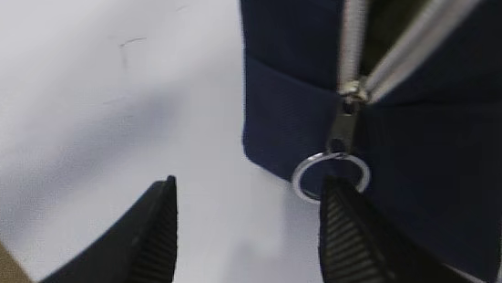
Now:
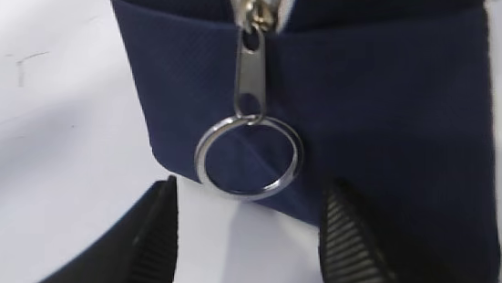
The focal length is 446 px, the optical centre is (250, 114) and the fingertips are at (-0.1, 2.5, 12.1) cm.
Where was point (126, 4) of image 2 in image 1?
[256, 62]
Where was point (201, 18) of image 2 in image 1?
[313, 83]
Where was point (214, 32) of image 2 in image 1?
[320, 95]
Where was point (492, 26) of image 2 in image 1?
out of view
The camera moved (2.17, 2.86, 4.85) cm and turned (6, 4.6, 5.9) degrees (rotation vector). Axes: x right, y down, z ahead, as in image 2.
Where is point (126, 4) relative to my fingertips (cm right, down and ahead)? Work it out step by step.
In image 1: (256, 62)
Lens distortion: small
Without the rotation = (256, 62) rotated by (-6, -4.6, -5.9) degrees = (217, 110)
Shift in y = 110 − 4 = 106 px
Pixels from centre = 110 − 114 = -4 px
Depth = (focal length × move down − pixels from centre × move ahead) ÷ shift = (446 × 2.86 − (-4) × 4.85) ÷ 106 = (1275.56 − (-19.4)) ÷ 106 = 1294.96 ÷ 106 = 12.2 cm
Right of the camera = (x − centre x) × depth ÷ focal length = (126 − 250) × 12.2 ÷ 446 = -3.4 cm
Down from the camera = (y − centre y) × depth ÷ focal length = (4 − 114) × 12.2 ÷ 446 = -3.0 cm
From the fingertips = (right, down, depth) − fingertips = (-3.4, -3.0, 12.2) − (-0.1, 2.5, 12.1) = (-3.3, -5.5, 0.1) cm
Would the fingertips close on that exact spot? no
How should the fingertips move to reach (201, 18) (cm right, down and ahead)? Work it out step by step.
In image 1: (313, 83)
Lens distortion: small
Without the rotation = (313, 83) rotated by (-6, -4.6, -5.9) degrees = (276, 125)
Shift in y = 125 − 18 = 107 px
Pixels from centre = 125 − 114 = 11 px
Depth = (focal length × move down − pixels from centre × move ahead) ÷ shift = (446 × 2.86 − 11 × 4.85) ÷ 107 = (1275.56 − 53.35) ÷ 107 = 1222.21 ÷ 107 = 11.4 cm
Right of the camera = (x − centre x) × depth ÷ focal length = (201 − 250) × 11.4 ÷ 446 = -1.3 cm
Down from the camera = (y − centre y) × depth ÷ focal length = (18 − 114) × 11.4 ÷ 446 = -2.5 cm
From the fingertips = (right, down, depth) − fingertips = (-1.3, -2.5, 11.4) − (-0.1, 2.5, 12.1) = (-1.2, -5.0, -0.7) cm
Would the fingertips close on that exact spot? no
